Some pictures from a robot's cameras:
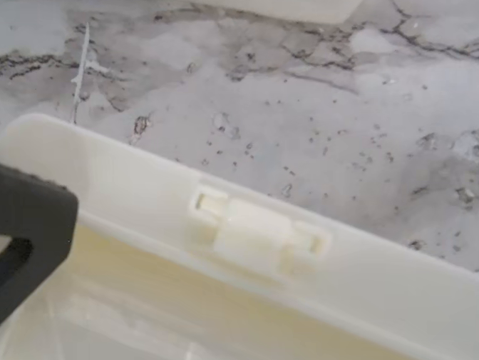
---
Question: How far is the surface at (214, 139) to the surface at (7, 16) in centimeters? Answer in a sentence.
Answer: The direct distance between the surface at (214, 139) and the surface at (7, 16) works out to 9.9 centimetres.

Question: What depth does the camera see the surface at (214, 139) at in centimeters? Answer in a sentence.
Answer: The surface at (214, 139) lies at roughly 19.2 centimetres from the camera.

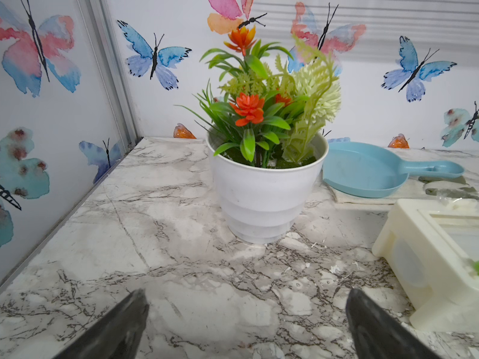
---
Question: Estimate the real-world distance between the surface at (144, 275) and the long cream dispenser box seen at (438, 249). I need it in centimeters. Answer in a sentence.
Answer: From the surface at (144, 275) to the long cream dispenser box seen at (438, 249) it is 27.2 centimetres.

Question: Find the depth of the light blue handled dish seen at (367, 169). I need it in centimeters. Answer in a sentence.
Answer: The light blue handled dish seen at (367, 169) appears at a camera distance of 37.0 centimetres.

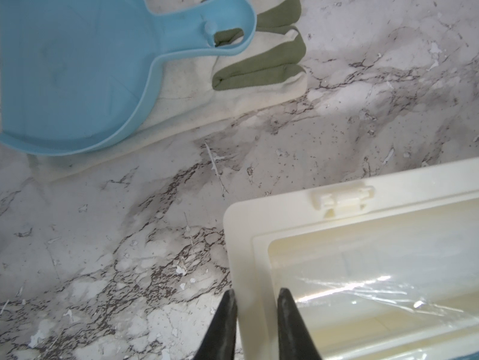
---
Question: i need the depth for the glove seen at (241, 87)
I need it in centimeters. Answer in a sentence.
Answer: The glove seen at (241, 87) has a depth from the camera of 17.3 centimetres.

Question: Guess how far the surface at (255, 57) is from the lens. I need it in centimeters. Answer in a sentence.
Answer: The z-distance from the camera to the surface at (255, 57) is 17.3 centimetres.

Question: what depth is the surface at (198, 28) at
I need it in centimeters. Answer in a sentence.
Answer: Looking through the camera, the surface at (198, 28) is about 14.7 centimetres away.

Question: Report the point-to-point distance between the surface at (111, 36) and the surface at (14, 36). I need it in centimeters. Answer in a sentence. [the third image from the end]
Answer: Taking depth into account, the surface at (111, 36) and the surface at (14, 36) are 4.1 centimetres apart.

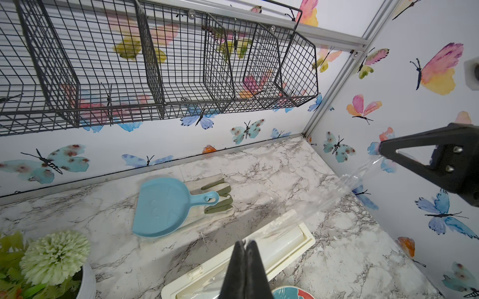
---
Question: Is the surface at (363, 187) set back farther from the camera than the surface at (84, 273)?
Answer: yes

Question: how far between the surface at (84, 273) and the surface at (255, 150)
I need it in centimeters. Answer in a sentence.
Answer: The real-world distance between the surface at (84, 273) and the surface at (255, 150) is approximately 55.8 centimetres.

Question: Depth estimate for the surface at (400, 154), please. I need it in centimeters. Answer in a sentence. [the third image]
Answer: The camera is separated from the surface at (400, 154) by 17.8 centimetres.

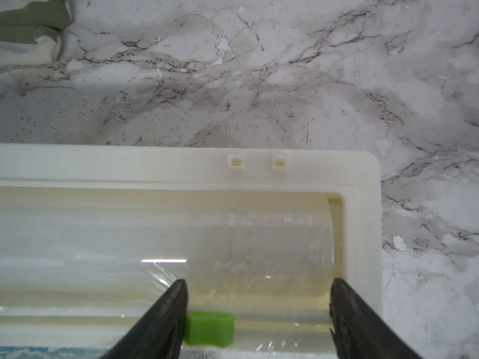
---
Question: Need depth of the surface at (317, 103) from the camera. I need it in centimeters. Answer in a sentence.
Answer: The surface at (317, 103) has a depth from the camera of 17.3 centimetres.

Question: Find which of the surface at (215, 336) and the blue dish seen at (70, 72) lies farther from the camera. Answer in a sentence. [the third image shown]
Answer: Checking the surface at (215, 336) against the blue dish seen at (70, 72), the farther from the camera turns out to be the blue dish seen at (70, 72).

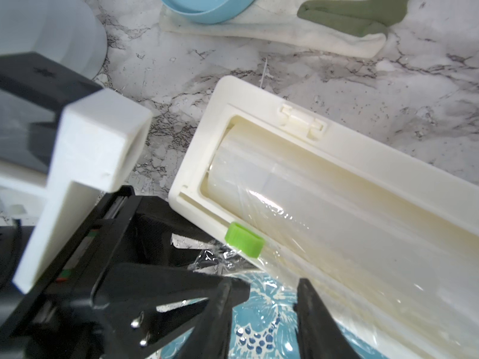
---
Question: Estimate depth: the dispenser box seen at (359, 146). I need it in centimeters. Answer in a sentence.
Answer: From where the picture was taken, the dispenser box seen at (359, 146) is about 10.1 centimetres away.

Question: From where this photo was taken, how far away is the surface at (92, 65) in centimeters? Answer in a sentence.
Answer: In camera coordinates, the surface at (92, 65) has a depth of 26.9 centimetres.

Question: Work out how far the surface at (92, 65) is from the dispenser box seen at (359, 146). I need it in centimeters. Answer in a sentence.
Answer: The straight-line distance between the surface at (92, 65) and the dispenser box seen at (359, 146) is 31.8 centimetres.

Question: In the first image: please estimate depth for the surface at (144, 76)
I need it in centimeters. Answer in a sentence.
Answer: Along the camera's viewing axis, the surface at (144, 76) is 19.5 centimetres out.

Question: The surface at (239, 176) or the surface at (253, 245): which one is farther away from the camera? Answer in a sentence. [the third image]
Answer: As for the surface at (239, 176) and the surface at (253, 245), the farther away is the surface at (239, 176).

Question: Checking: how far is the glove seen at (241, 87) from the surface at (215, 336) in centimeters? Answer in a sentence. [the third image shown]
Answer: The vector from the glove seen at (241, 87) to the surface at (215, 336) has a length of 16.3 centimetres.

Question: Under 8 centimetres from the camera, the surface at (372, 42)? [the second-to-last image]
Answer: no

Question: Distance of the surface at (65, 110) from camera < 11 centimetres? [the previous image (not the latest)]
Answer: no

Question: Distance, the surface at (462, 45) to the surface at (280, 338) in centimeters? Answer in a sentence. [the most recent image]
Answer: The distance from the surface at (462, 45) to the surface at (280, 338) is 27.9 centimetres.

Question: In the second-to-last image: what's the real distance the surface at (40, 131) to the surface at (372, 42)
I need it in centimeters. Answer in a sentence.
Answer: The surface at (372, 42) lies at a distance from the surface at (40, 131) of about 30.3 centimetres.

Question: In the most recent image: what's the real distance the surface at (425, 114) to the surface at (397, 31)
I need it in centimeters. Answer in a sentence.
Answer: The surface at (425, 114) and the surface at (397, 31) are 7.2 centimetres apart.

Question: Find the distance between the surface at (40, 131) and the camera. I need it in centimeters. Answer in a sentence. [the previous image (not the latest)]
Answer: The camera depth at the surface at (40, 131) is 18.7 centimetres.

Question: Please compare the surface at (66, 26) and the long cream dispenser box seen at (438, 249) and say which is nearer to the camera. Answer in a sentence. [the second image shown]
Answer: Comparing how far the surface at (66, 26) and the long cream dispenser box seen at (438, 249) are from the camera, the nearer is the long cream dispenser box seen at (438, 249).

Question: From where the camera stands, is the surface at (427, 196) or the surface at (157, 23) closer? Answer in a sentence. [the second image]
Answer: Weighing the surface at (427, 196) against the surface at (157, 23) for camera distance, the nearer is the surface at (427, 196).

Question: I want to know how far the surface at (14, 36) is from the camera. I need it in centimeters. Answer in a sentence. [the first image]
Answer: From the lens, the surface at (14, 36) is about 19.3 centimetres away.

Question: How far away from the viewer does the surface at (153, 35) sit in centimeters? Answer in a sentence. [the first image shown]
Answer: The camera depth at the surface at (153, 35) is 20.0 centimetres.

